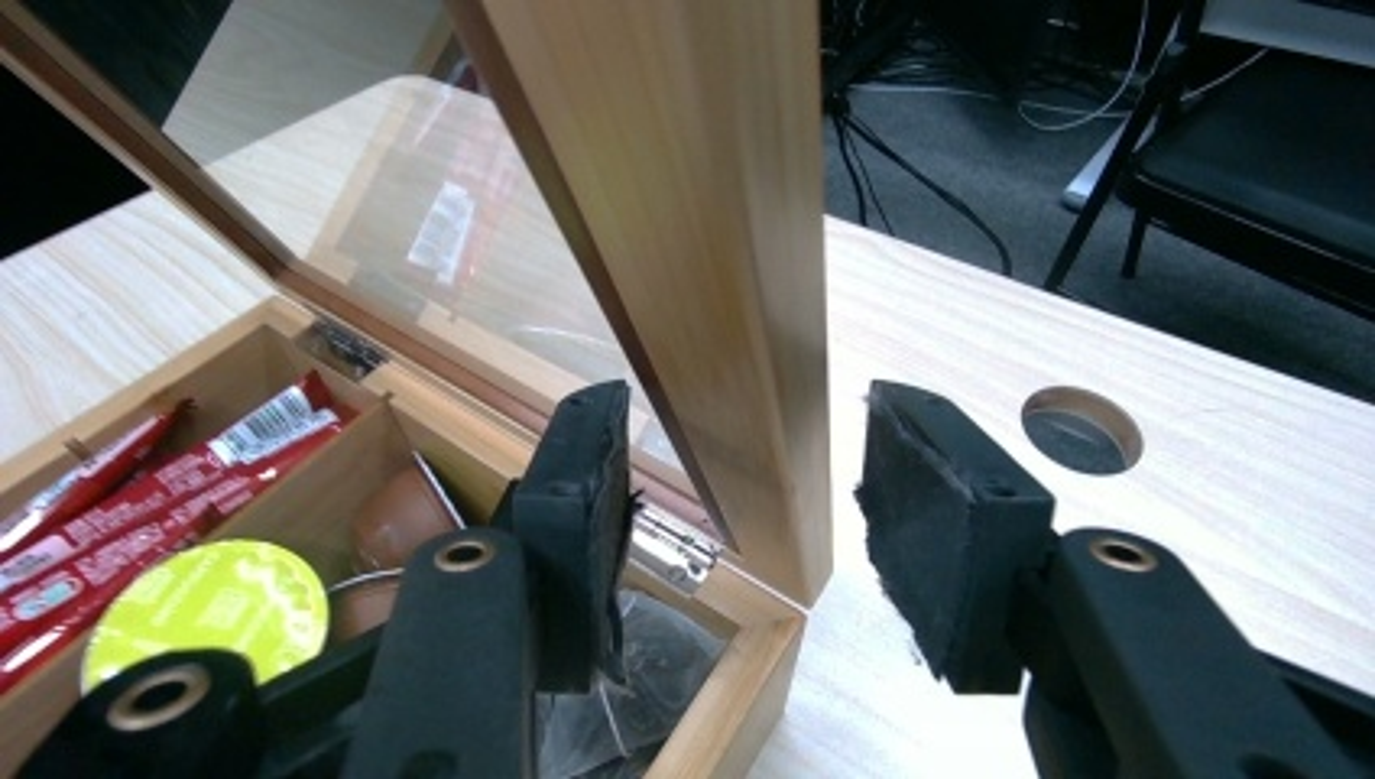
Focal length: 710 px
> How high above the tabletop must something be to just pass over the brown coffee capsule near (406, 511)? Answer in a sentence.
Measured up from the tabletop, the highest point of the brown coffee capsule near (406, 511) is at 6.0 centimetres.
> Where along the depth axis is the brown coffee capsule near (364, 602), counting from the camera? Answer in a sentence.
The z-distance from the camera to the brown coffee capsule near (364, 602) is 20.1 centimetres.
